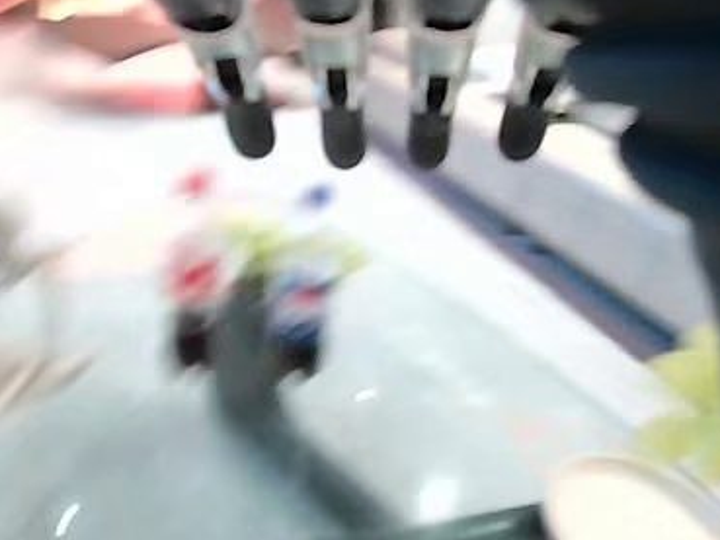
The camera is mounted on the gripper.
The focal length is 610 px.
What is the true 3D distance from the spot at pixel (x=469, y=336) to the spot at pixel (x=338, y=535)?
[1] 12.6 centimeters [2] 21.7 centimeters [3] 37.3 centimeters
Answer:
3
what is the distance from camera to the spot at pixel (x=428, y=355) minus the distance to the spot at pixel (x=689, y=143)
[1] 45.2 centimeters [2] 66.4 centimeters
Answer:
2
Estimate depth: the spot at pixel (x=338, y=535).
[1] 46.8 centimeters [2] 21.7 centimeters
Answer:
1
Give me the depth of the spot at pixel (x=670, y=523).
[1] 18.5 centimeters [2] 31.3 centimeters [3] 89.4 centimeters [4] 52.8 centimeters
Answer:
4
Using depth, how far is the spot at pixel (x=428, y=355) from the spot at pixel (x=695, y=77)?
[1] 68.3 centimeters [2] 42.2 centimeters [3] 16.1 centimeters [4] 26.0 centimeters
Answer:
1
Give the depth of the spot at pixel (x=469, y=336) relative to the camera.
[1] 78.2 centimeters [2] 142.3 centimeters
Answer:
1
